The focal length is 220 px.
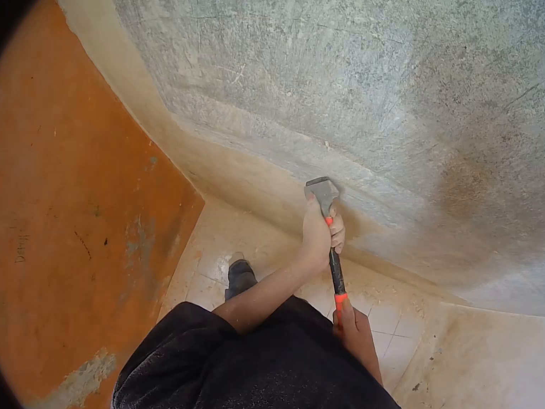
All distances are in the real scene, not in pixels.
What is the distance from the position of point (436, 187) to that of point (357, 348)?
28.7 cm

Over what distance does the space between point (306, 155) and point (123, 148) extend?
1.605ft

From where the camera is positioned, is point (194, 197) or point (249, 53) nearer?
point (249, 53)

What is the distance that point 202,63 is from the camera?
20.8 cm

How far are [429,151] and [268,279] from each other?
0.30m

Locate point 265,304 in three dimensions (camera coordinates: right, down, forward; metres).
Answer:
(-0.014, 0.163, 0.333)

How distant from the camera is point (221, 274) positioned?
1337mm

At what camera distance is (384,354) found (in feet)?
4.43

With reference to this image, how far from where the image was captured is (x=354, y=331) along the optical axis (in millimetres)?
310

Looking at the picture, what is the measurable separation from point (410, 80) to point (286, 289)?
1.101 ft

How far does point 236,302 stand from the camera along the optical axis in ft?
1.12

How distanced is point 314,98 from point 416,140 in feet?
0.36

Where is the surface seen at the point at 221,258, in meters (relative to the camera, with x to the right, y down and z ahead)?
(-0.334, 0.342, 1.364)

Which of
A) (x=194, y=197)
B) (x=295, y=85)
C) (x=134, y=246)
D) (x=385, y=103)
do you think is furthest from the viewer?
(x=194, y=197)

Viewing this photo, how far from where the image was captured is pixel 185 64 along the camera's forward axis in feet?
0.72

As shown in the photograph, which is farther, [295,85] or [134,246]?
[134,246]

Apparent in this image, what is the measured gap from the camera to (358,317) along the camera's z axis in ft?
1.10

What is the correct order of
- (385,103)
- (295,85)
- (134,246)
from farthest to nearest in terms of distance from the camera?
(134,246) > (295,85) > (385,103)

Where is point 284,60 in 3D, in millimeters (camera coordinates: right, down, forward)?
(7, -129, 165)

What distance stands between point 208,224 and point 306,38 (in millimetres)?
1358

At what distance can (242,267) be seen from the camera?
132.1cm

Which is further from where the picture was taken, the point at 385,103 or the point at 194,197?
the point at 194,197

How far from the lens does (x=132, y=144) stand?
51.5cm
